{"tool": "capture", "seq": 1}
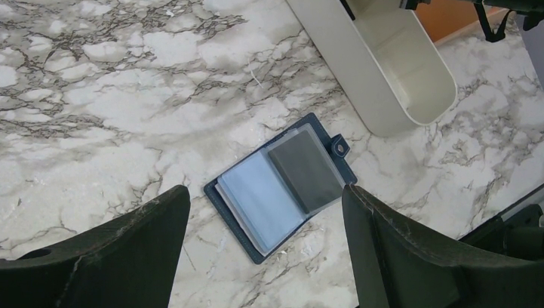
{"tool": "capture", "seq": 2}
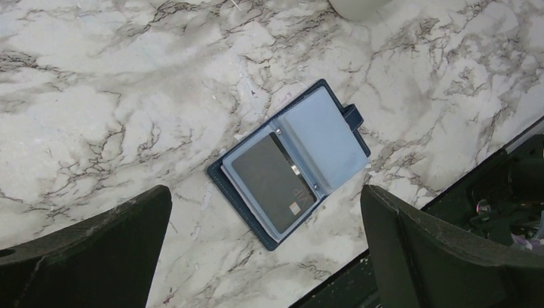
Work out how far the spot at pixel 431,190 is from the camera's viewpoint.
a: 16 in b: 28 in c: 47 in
a: 16 in
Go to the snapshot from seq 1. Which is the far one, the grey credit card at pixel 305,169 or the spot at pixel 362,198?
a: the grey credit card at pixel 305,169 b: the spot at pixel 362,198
a: the grey credit card at pixel 305,169
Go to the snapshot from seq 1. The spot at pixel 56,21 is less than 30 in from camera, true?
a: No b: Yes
b: Yes
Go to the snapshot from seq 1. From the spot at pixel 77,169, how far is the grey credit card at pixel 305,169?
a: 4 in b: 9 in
b: 9 in
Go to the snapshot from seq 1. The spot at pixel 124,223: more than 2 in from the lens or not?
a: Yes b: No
a: Yes
